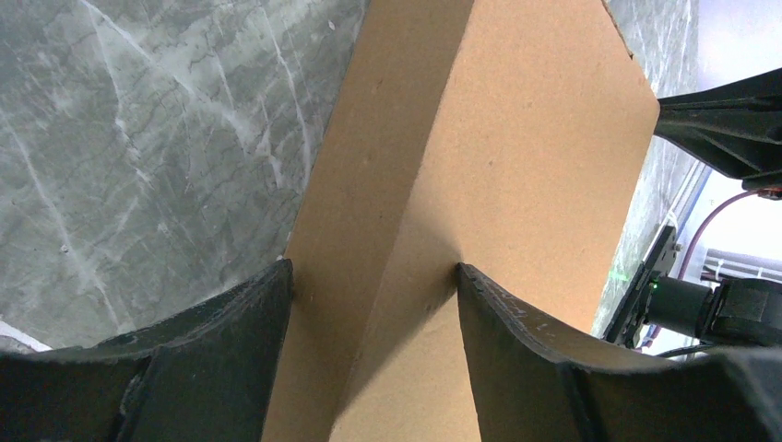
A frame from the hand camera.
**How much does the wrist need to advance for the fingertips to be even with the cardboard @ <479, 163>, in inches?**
about 0.9 in

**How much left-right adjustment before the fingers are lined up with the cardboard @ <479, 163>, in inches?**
1.4 in to the right

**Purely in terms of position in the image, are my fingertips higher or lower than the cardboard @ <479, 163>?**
lower

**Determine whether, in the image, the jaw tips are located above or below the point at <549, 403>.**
above

